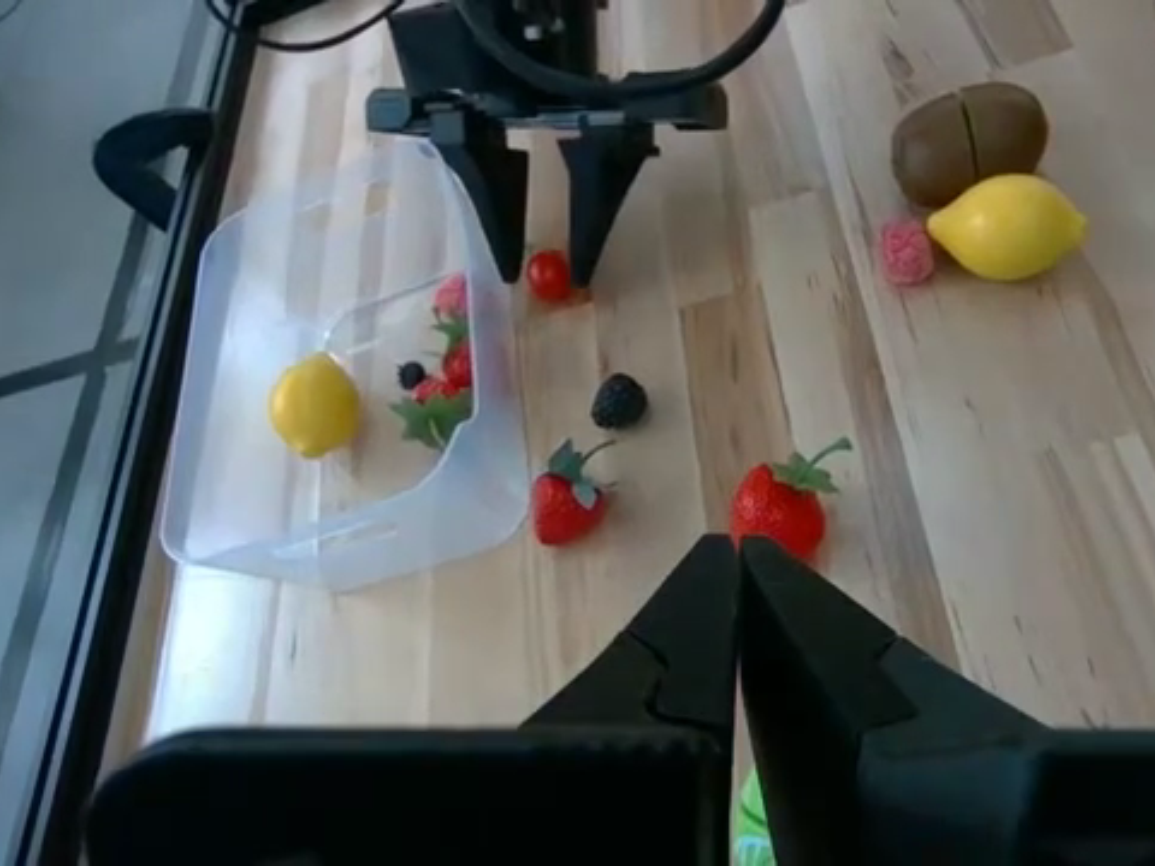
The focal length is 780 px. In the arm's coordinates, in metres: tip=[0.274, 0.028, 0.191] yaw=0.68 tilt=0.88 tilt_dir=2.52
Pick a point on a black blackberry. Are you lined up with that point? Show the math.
Black blackberry: at (619, 405)
Going straight down, the gripper lands at: (880, 739)
Error right in the image ≈ -0.095 m
Error up in the image ≈ 0.143 m
Image right, in the arm's axes = (cos(yaw), sin(yaw)) = (cos(0.68), sin(0.68)) = (0.778, 0.629)
Image up, in the arm's axes = (-sin(yaw), cos(yaw)) = (-0.629, 0.778)
Move = error right × image right + error up × image up = -0.095 × (0.778, 0.629) + 0.143 × (-0.629, 0.778) = (-0.164, 0.051) m
New position = tip + move = (0.274, 0.028) + (-0.164, 0.051) = (0.110, 0.079) m
Length of the move = √((-0.164)² + 0.051²) = 0.172 m
Lined up (within 0.02 m)? 0.172 ≥ 0.02, so no
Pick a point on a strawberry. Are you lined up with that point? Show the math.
Strawberry: at (776, 508)
Going straight down, the gripper lands at: (880, 739)
Error right in the image ≈ -0.027 m
Error up in the image ≈ 0.080 m
Image right, in the arm's axes = (cos(yaw), sin(yaw)) = (cos(0.68), sin(0.68)) = (0.778, 0.629)
Image up, in the arm's axes = (-sin(yaw), cos(yaw)) = (-0.629, 0.778)
Move = error right × image right + error up × image up = -0.027 × (0.778, 0.629) + 0.080 × (-0.629, 0.778) = (-0.071, 0.045) m
New position = tip + move = (0.274, 0.028) + (-0.071, 0.045) = (0.203, 0.073) m
Length of the move = √((-0.071)² + 0.045²) = 0.084 m
Lined up (within 0.02 m)? 0.084 ≥ 0.02, so no
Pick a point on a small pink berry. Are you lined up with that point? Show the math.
Small pink berry: at (903, 236)
Going straight down, the gripper lands at: (880, 739)
Error right in the image ≈ 0.037 m
Error up in the image ≈ 0.204 m
Image right, in the arm's axes = (cos(yaw), sin(yaw)) = (cos(0.68), sin(0.68)) = (0.778, 0.629)
Image up, in the arm's axes = (-sin(yaw), cos(yaw)) = (-0.629, 0.778)
Move = error right × image right + error up × image up = 0.037 × (0.778, 0.629) + 0.204 × (-0.629, 0.778) = (-0.100, 0.182) m
New position = tip + move = (0.274, 0.028) + (-0.100, 0.182) = (0.174, 0.210) m
Length of the move = √((-0.100)² + 0.182²) = 0.208 m
Lined up (within 0.02 m)? 0.208 ≥ 0.02, so no
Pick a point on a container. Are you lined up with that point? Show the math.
Container: at (326, 263)
Going straight down, the gripper lands at: (880, 739)
Error right in the image ≈ -0.294 m
Error up in the image ≈ 0.282 m
Image right, in the arm's axes = (cos(yaw), sin(yaw)) = (cos(0.68), sin(0.68)) = (0.778, 0.629)
Image up, in the arm's axes = (-sin(yaw), cos(yaw)) = (-0.629, 0.778)
Move = error right × image right + error up × image up = -0.294 × (0.778, 0.629) + 0.282 × (-0.629, 0.778) = (-0.406, 0.034) m
New position = tip + move = (0.274, 0.028) + (-0.406, 0.034) = (-0.132, 0.062) m
Length of the move = √((-0.406)² + 0.034²) = 0.407 m
Lined up (within 0.02 m)? 0.407 ≥ 0.02, so no
